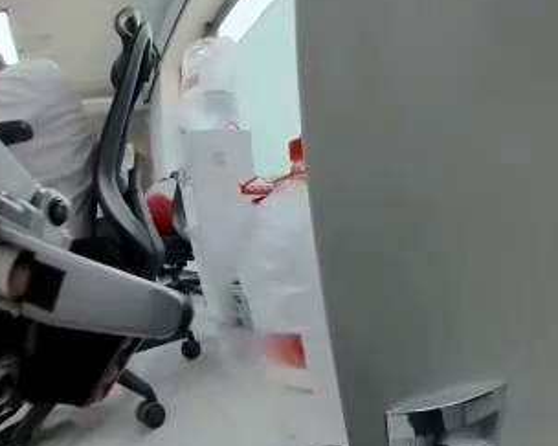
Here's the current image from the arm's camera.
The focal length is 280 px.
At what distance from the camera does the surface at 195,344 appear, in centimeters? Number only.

97.0

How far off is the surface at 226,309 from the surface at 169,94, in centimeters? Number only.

333.1

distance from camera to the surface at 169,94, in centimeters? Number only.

365.8

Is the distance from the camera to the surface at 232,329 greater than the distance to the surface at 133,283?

yes

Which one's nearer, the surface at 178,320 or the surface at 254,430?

surface at 178,320

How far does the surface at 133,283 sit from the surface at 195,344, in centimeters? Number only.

95.8

